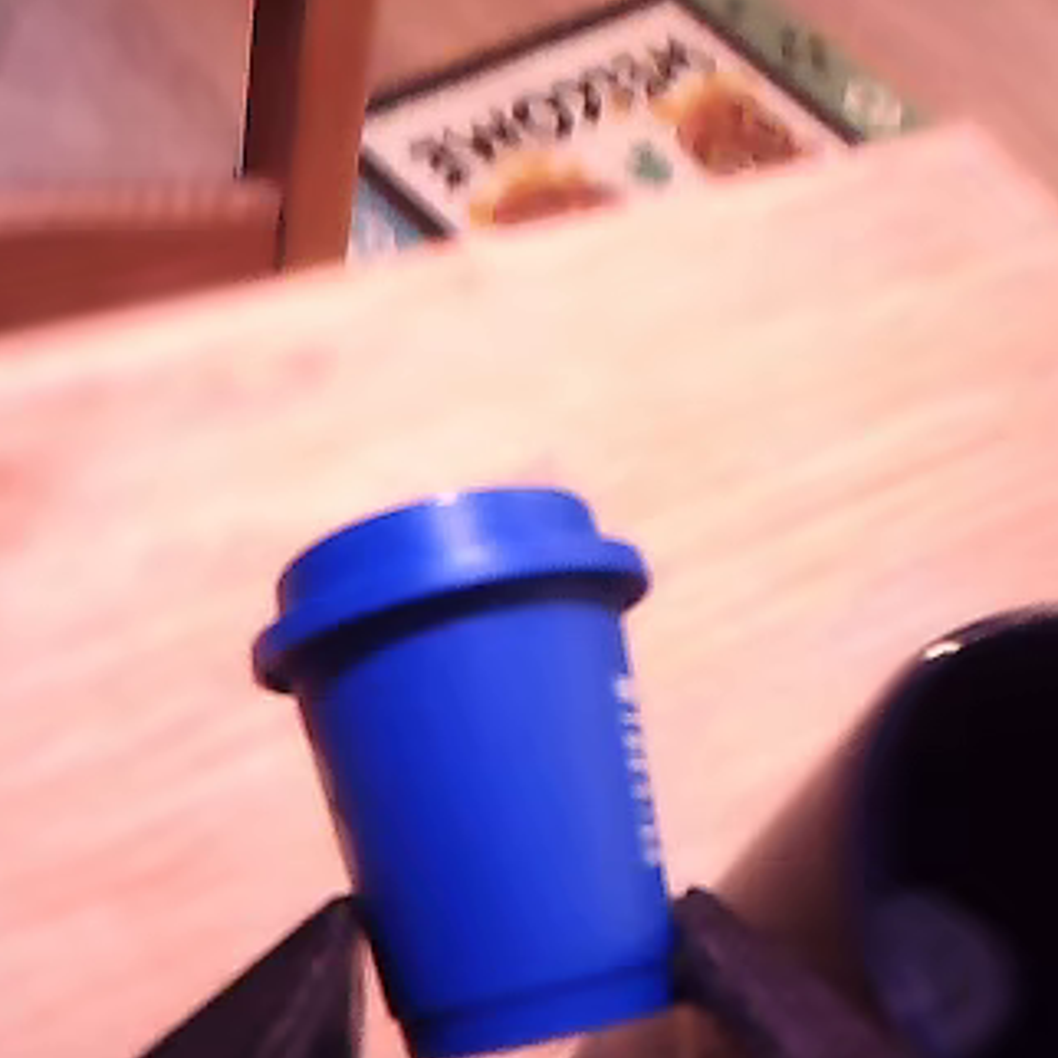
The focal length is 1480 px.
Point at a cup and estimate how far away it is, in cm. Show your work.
Pixel: (448, 645)
Endpoints: (424, 504), (540, 1037)
Apparent size = sqrt((540 - 424)**2 + (1037 - 504)**2) = 545 px
True size ~ 4.3 cm
Distance from the camera = focal length * true size / apparent size = 1480 * 4.3 / 545 = 11.7 cm
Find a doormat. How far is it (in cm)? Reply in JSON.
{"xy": [681, 87], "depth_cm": 172.2}
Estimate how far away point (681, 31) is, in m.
1.793
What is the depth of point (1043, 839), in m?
0.196
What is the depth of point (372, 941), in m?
0.125
